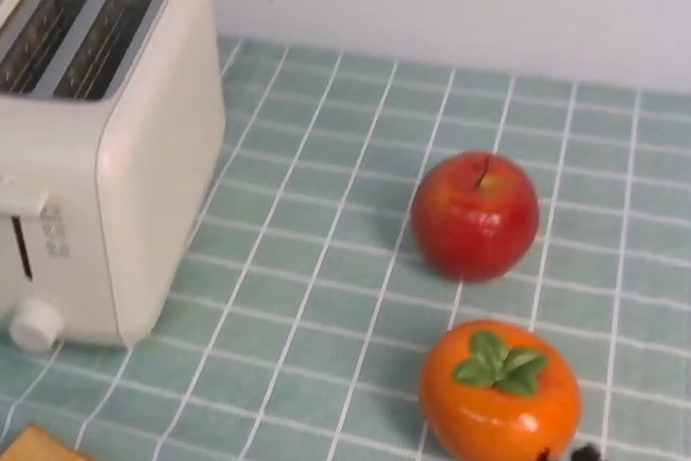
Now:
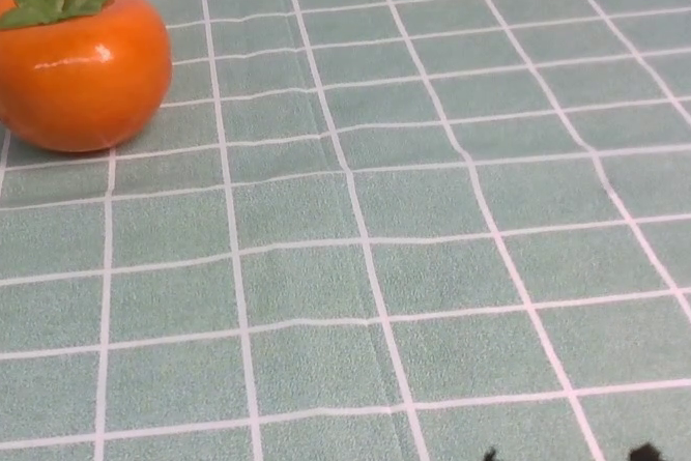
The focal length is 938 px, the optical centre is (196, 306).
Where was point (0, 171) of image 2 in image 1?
[417, 457]
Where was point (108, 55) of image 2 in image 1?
[530, 426]
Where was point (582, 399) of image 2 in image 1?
out of view
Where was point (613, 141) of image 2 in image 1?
out of view
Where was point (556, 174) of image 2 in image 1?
out of view
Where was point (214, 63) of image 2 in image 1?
[610, 396]
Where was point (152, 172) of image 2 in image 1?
out of view
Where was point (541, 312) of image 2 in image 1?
out of view
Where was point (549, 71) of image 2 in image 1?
out of view
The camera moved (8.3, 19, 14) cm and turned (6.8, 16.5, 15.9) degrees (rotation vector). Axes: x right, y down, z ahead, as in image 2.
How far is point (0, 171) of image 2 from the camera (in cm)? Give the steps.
Match in image 1: (417, 457)
Lens distortion: small
With the camera's turn undone = (417, 457) rotated by (-6.8, -16.5, -15.9) degrees = (196, 537)
Disparity in y = 537 - 171 = 366 px
Pixels from centre = 537 - 306 = 231 px
Depth = (focal length × move down - pixels from centre × move ahead) / disparity = (938 × 19 - 231 × 14) / 366 = (17822 - 3234) / 366 = 14588 / 366 = 39.9 cm
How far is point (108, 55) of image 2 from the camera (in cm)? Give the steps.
Match in image 1: (530, 426)
Lens distortion: small
With the camera's turn undone = (530, 426) rotated by (-6.8, -16.5, -15.9) degrees = (287, 473)
Disparity in y = 473 - 55 = 418 px
Pixels from centre = 473 - 306 = 167 px
Depth = (focal length × move down - pixels from centre × move ahead) / disparity = (938 × 19 - 167 × 14) / 418 = (17822 - 2338) / 418 = 15484 / 418 = 37.0 cm
